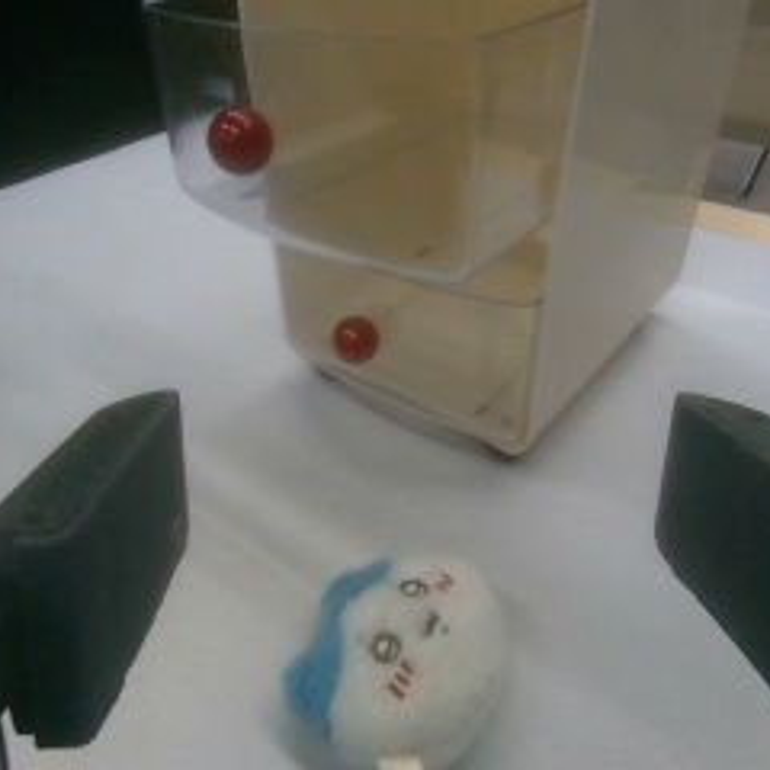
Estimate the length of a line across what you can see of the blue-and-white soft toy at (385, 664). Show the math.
True size ≈ 5.6 cm
Edges: (293, 664), (502, 664)
Size in pixels = 502 - 293 = 209 px
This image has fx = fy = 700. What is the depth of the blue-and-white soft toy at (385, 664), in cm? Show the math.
Distance = focal length × true size / size in pixels = 700 × 5.6 / 209 = 18.8 cm
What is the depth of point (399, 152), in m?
0.168
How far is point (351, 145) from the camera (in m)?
0.172
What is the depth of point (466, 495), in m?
0.267
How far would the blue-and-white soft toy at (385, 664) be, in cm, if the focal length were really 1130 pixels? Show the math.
Distance = focal length × true size / size in pixels = 1130 × 5.6 / 209 = 30.3 cm
